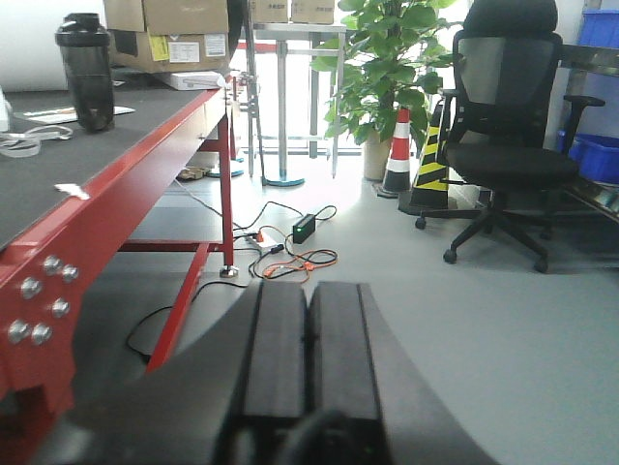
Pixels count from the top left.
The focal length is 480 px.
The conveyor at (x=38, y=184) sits 63.0cm from the camera.
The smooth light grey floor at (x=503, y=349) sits 166.8cm from the camera.
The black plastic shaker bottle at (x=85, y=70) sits 86.2cm from the camera.
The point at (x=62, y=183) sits 64.0cm from the camera.
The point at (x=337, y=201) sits 295.4cm from the camera.
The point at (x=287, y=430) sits 7.5cm from the camera.
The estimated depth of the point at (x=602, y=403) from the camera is 144.8cm.
